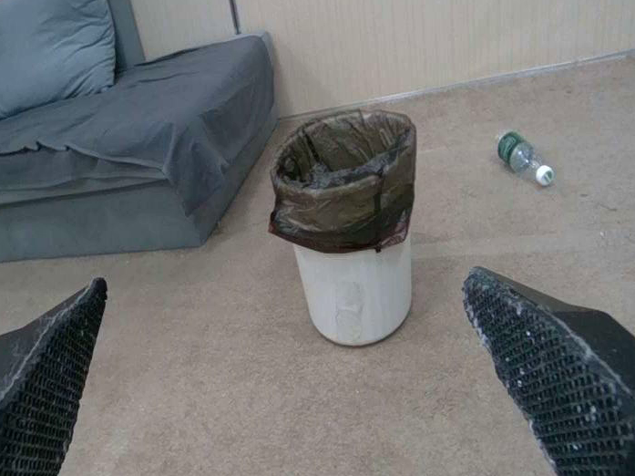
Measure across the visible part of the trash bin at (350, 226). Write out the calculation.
Actual size ≈ 21.7 cm
Opposite edges: (270, 224), (408, 229)
Apparent size = √((408 − 270)² + (229 − 224)²) = 138 px
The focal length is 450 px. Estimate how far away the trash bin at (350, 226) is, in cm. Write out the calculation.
Depth = focal length × actual size ÷ apparent size = 450 × 21.7 ÷ 138 = 70.8 cm
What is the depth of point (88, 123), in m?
1.222
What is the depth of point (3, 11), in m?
1.687
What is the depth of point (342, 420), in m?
0.632
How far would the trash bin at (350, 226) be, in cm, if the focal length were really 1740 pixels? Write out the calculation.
Depth = focal length × actual size ÷ apparent size = 1740 × 21.7 ÷ 138 = 273.6 cm
